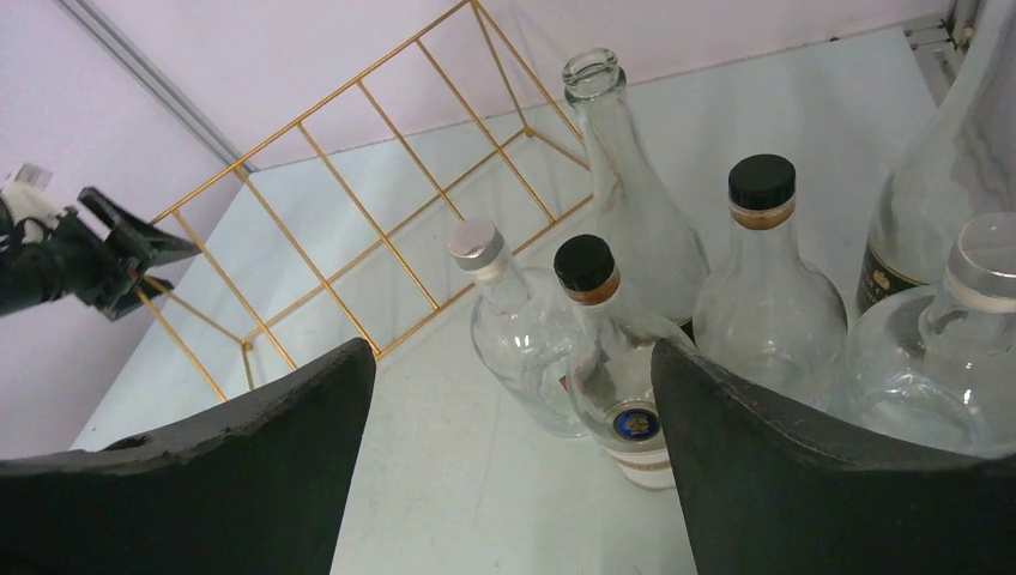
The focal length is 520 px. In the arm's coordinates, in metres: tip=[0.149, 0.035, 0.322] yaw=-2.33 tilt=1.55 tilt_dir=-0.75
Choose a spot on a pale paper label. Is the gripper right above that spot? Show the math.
Pale paper label: at (642, 462)
Spot straight below the gripper: (676, 558)
Gap right in the picture ≈ -0.002 m
Gap up in the picture ≈ 0.044 m
Picture right, in the arm's axes = (cos(yaw), sin(yaw)) = (cos(-2.33), sin(-2.33)) = (-0.688, -0.725)
Picture up, in the arm's axes = (-sin(yaw), cos(yaw)) = (0.725, -0.688)
Move = gap right × picture right + gap up × picture up = -0.002 × (-0.688, -0.725) + 0.044 × (0.725, -0.688) = (0.033, -0.029) m
Target = tip + move = (0.149, 0.035) + (0.033, -0.029) = (0.182, 0.006) m
Distance to move = √(0.033² + (-0.029)²) = 0.044 m
Lined up (within 0.02 m)? 0.044 ≥ 0.02, so no
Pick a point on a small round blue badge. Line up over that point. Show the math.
Small round blue badge: at (634, 424)
Spot straight below the gripper: (676, 558)
Gap right in the picture ≈ 0.006 m (measured parallel to the ground, though from here the point appears left of the landing spot)
Gap up in the picture ≈ 0.048 m
Picture right, in the arm's axes = (cos(yaw), sin(yaw)) = (cos(-2.33), sin(-2.33)) = (-0.688, -0.725)
Picture up, in the arm's axes = (-sin(yaw), cos(yaw)) = (0.725, -0.688)
Move = gap right × picture right + gap up × picture up = 0.006 × (-0.688, -0.725) + 0.048 × (0.725, -0.688) = (0.031, -0.037) m
Target = tip + move = (0.149, 0.035) + (0.031, -0.037) = (0.180, -0.002) m
Distance to move = √(0.031² + (-0.037)²) = 0.048 m
Lined up before the move (within 0.02 m)? 0.048 ≥ 0.02, so no
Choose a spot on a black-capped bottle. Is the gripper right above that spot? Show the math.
Black-capped bottle: at (614, 361)
Spot straight below the gripper: (676, 558)
Gap right in the picture ≈ 0.006 m (measured parallel to the ground, though from here the point appears left of the landing spot)
Gap up in the picture ≈ 0.069 m
Picture right, in the arm's axes = (cos(yaw), sin(yaw)) = (cos(-2.33), sin(-2.33)) = (-0.688, -0.725)
Picture up, in the arm's axes = (-sin(yaw), cos(yaw)) = (0.725, -0.688)
Move = gap right × picture right + gap up × picture up = 0.006 × (-0.688, -0.725) + 0.069 × (0.725, -0.688) = (0.046, -0.052) m
Target = tip + move = (0.149, 0.035) + (0.046, -0.052) = (0.195, -0.017) m
Distance to move = √(0.046² + (-0.052)²) = 0.069 m
Lined up (within 0.02 m)? 0.069 ≥ 0.02, so no
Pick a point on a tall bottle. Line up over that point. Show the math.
Tall bottle: at (948, 180)
Spot straight below the gripper: (676, 558)
Gap right in the picture ≈ 0.197 m
Gap up in the picture ≈ 0.135 m
Picture right, in the arm's axes = (cos(yaw), sin(yaw)) = (cos(-2.33), sin(-2.33)) = (-0.688, -0.725)
Picture up, in the arm's axes = (-sin(yaw), cos(yaw)) = (0.725, -0.688)
Move = gap right × picture right + gap up × picture up = 0.197 × (-0.688, -0.725) + 0.135 × (0.725, -0.688) = (-0.038, -0.236) m
Target = tip + move = (0.149, 0.035) + (-0.038, -0.236) = (0.111, -0.201) m
Distance to move = √((-0.038)² + (-0.236)²) = 0.239 m
Lined up before the move (within 0.02 m)? 0.239 ≥ 0.02, so no
